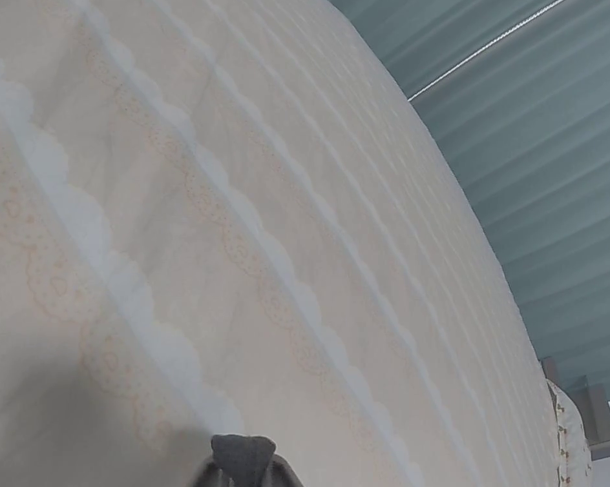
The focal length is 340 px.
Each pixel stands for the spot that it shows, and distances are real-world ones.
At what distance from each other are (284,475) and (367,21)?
151.3 centimetres

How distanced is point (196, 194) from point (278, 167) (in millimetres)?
78

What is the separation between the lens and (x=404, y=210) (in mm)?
385

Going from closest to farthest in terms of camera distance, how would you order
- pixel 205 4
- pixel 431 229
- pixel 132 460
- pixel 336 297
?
pixel 132 460 → pixel 336 297 → pixel 205 4 → pixel 431 229

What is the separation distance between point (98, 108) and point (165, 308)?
0.094 m

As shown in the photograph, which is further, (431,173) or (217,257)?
(431,173)

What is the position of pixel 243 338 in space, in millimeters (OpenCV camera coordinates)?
(-25, 39, 133)

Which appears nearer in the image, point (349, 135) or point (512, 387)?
point (349, 135)

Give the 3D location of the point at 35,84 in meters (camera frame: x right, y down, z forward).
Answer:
(-0.107, -0.071, 0.105)

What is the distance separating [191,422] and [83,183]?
0.095m

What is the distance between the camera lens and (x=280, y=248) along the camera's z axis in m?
0.177

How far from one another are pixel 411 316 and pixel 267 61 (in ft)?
0.846

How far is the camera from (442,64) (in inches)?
46.33

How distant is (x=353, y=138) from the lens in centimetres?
36.0

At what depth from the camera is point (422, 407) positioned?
229 mm

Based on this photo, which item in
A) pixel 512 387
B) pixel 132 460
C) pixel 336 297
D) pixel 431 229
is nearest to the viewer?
pixel 132 460

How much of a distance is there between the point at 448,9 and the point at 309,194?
1.327 m

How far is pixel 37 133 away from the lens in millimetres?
98

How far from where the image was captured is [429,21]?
114.0 centimetres

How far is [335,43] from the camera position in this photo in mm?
588

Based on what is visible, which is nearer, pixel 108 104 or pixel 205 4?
pixel 108 104

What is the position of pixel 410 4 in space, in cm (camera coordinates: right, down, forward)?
(42.8, -91.1, 114.2)

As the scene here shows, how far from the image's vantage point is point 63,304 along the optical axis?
0.084 metres
